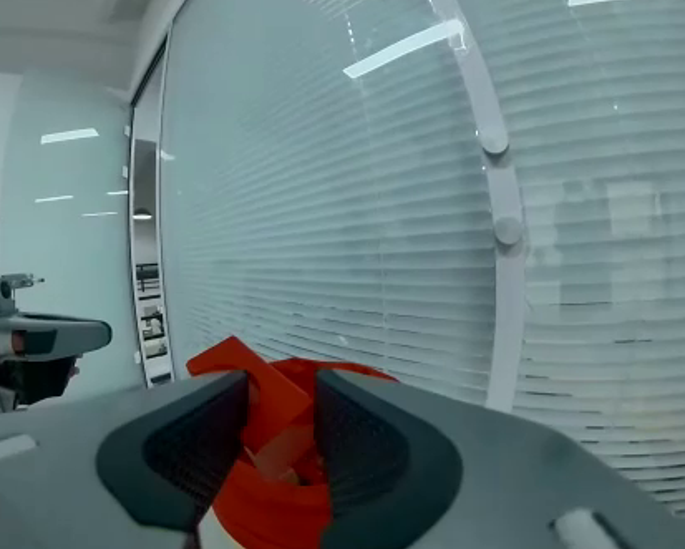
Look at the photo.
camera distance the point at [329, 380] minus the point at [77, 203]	-0.91 meters
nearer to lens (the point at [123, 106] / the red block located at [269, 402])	the red block located at [269, 402]
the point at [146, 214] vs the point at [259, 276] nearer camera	the point at [259, 276]
